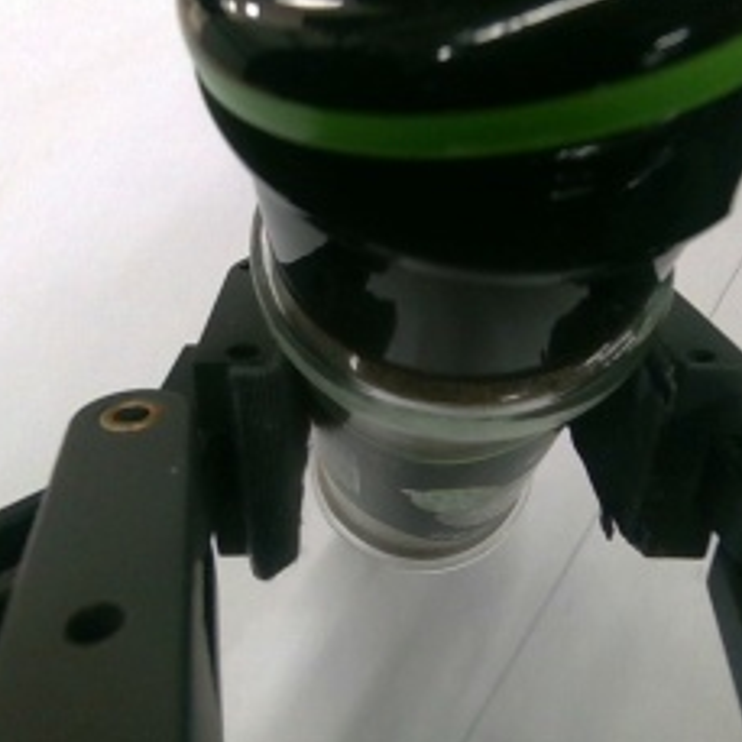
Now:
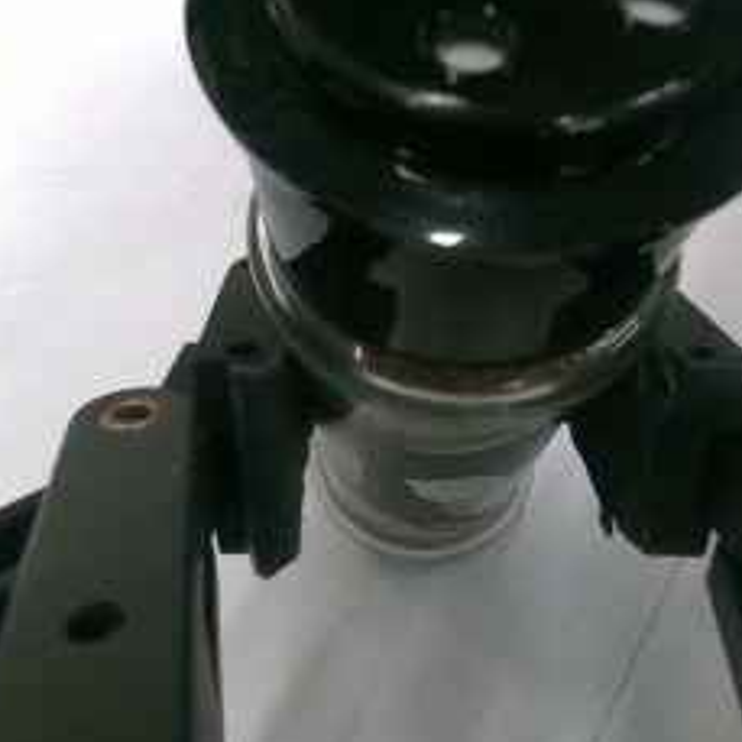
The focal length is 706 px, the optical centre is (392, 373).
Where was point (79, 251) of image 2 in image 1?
[155, 249]
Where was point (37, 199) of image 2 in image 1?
[122, 209]
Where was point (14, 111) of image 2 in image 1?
[103, 141]
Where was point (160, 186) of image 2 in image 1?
[218, 201]
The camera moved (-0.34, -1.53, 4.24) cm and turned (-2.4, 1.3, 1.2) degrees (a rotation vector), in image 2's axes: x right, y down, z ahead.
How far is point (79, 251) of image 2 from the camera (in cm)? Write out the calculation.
Match in image 1: (155, 249)
Lens distortion: small
Without the rotation = (155, 249) rotated by (2.4, -1.3, -1.2) degrees = (132, 222)
Shift in x = 132 − 79 = 53 px
Pixels from centre = 132 − 392 = -260 px
Depth = (focal length × move right − pixels from centre × move ahead) ÷ shift = (706 × (-0.34) − (-260) × 4.24) ÷ 53 = (-240.04 − (-1102.4)) ÷ 53 = 862.36 ÷ 53 = 16.3 cm
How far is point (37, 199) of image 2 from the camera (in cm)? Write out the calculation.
Match in image 1: (122, 209)
Lens distortion: small
Without the rotation = (122, 209) rotated by (2.4, -1.3, -1.2) degrees = (97, 182)
Shift in x = 97 − 37 = 60 px
Pixels from centre = 97 − 392 = -295 px
Depth = (focal length × move right − pixels from centre × move ahead) ÷ shift = (706 × (-0.34) − (-295) × 4.24) ÷ 60 = (-240.04 − (-1250.8)) ÷ 60 = 1010.76 ÷ 60 = 16.8 cm
